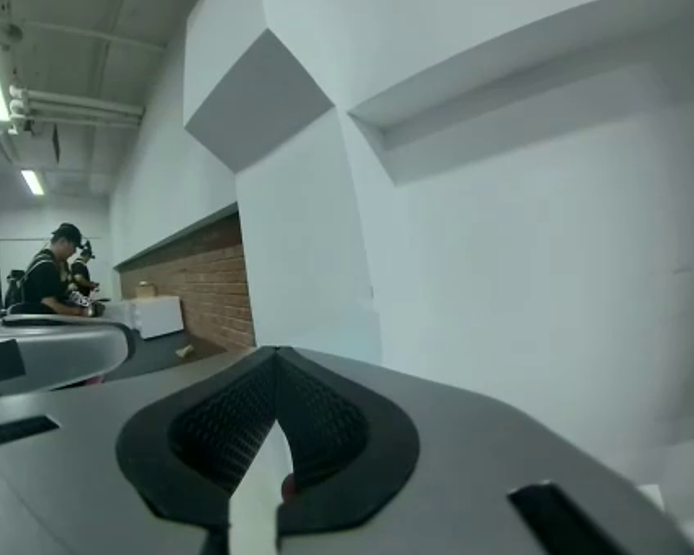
<question>Is it the case that point [205, 63] is closer to the camera than point [72, 87]? Return a boolean.</question>
<answer>True</answer>
<question>What's the z-distance of point [432, 328] from the camera?</question>
<answer>Roughly 58.7 centimetres.</answer>
<question>Next, the distance between point [432, 328] and point [205, 63].</question>
<answer>Straight line: 86.4 centimetres.</answer>
<question>In terms of depth, which comes first from the camera: point [452, 53] or point [298, 238]?</question>
<answer>That's point [452, 53].</answer>
<question>Point [272, 81] is it farther from camera than point [270, 120]? Return a boolean.</question>
<answer>False</answer>
